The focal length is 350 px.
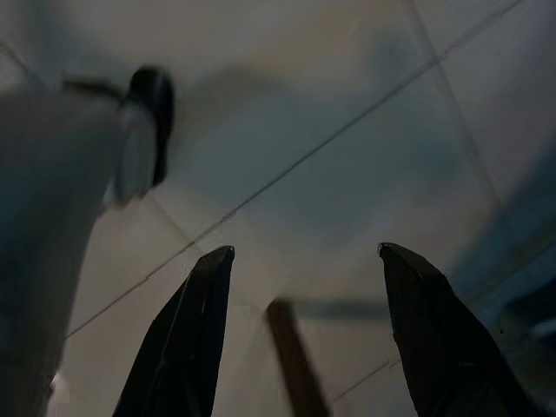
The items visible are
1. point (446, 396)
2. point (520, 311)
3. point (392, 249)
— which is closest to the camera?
point (446, 396)

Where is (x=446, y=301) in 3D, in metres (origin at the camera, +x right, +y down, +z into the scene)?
(0.038, 0.022, 0.080)

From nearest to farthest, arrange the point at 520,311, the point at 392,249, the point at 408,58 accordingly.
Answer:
the point at 392,249 → the point at 408,58 → the point at 520,311

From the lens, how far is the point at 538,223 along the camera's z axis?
855mm

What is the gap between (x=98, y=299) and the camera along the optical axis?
2.251 ft

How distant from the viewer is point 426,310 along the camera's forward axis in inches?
3.17

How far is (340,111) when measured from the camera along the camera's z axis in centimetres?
63.5

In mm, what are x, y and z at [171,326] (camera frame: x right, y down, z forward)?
(-22, 26, 74)

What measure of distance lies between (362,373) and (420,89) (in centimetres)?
65.5

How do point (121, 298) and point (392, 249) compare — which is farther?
point (121, 298)

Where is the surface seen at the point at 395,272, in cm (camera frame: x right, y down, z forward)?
(3.4, 2.0, 10.3)

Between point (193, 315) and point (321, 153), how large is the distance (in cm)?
59.8

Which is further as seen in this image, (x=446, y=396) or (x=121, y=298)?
(x=121, y=298)

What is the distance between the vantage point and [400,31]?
604 millimetres

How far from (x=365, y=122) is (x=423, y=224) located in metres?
0.313

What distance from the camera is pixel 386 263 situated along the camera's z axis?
11.1 centimetres

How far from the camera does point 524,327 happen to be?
87.3 cm

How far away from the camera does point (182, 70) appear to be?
566 millimetres

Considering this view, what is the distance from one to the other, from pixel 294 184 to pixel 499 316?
0.653 meters

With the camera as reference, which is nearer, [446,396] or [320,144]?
[446,396]

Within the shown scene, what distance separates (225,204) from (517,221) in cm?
70.7

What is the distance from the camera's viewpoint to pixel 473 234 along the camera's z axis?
843 mm

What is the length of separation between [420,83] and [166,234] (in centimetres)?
54.7
